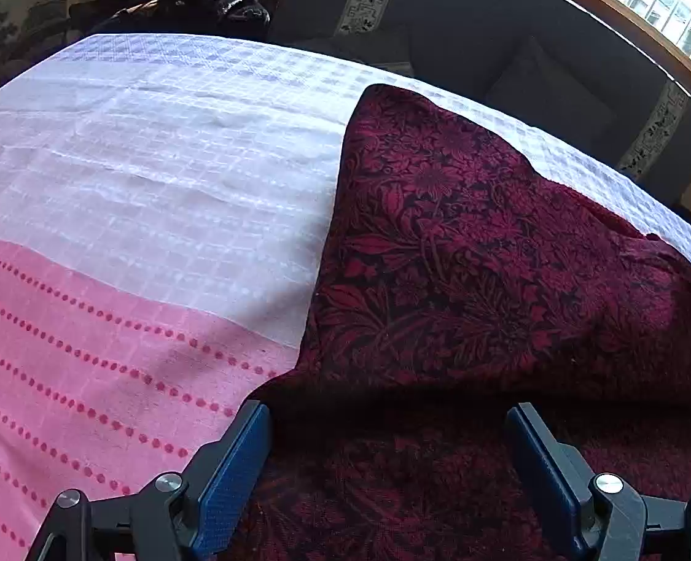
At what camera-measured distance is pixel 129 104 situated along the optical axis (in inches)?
9.23

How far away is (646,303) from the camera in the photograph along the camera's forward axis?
0.150m

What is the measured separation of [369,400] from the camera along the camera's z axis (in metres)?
0.112

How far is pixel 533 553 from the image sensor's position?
9.1 cm

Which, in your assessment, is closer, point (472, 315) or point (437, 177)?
point (472, 315)

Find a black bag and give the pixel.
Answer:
(182, 0)

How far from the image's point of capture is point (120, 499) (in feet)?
0.222

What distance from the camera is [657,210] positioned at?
1.212 ft

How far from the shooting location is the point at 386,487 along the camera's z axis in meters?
0.101

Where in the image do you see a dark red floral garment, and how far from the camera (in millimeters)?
(477, 270), 132 millimeters

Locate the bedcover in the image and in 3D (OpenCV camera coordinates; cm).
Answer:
(78, 319), at (-11.2, 1.4, 12.8)

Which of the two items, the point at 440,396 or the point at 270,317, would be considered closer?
the point at 440,396

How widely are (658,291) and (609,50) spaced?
1080mm

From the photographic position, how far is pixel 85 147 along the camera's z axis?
195mm

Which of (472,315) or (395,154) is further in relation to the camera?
(395,154)

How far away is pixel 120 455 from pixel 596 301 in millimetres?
199

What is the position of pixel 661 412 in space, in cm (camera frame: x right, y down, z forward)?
(17.2, 7.1, 14.3)

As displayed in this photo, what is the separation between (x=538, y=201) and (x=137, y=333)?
20.0 centimetres

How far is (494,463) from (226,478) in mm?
88

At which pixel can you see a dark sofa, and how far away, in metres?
(477,30), 0.847 metres

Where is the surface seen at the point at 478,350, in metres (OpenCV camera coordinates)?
(0.045, 0.023, 0.120)
